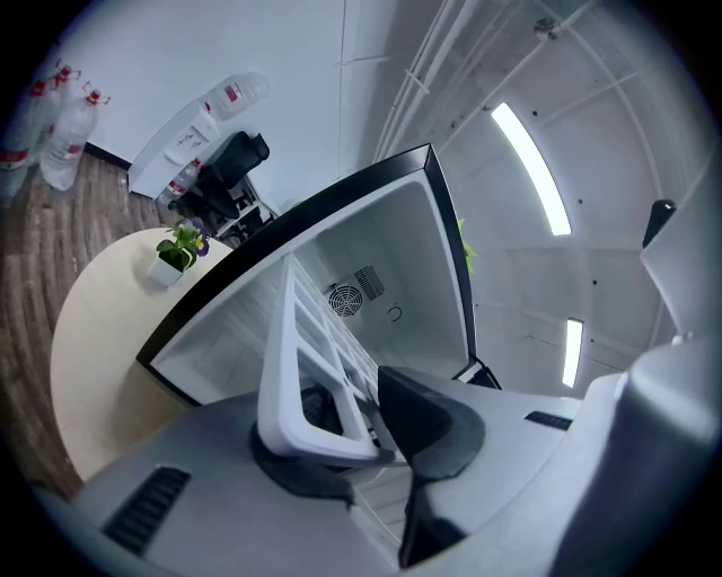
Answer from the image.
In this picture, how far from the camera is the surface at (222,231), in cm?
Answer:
181.5
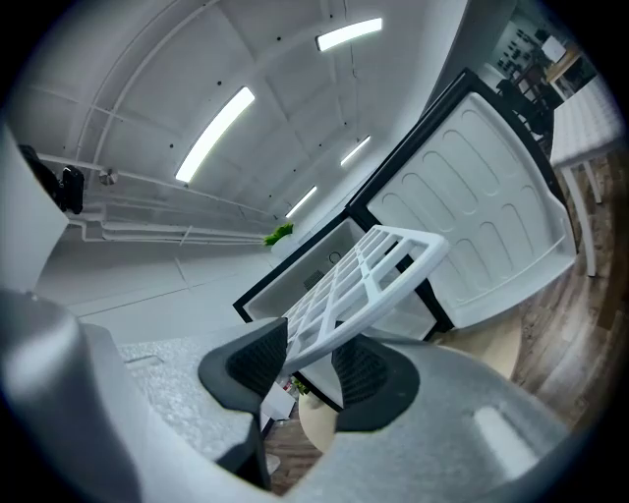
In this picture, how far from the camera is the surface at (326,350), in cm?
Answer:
7.5
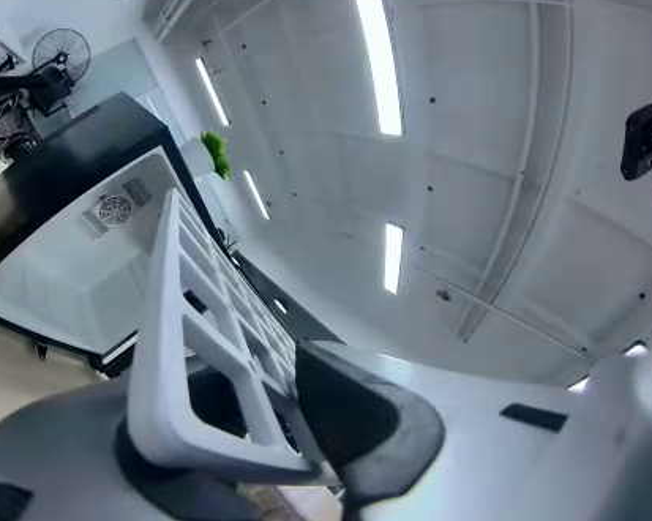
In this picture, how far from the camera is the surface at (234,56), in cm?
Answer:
305.6
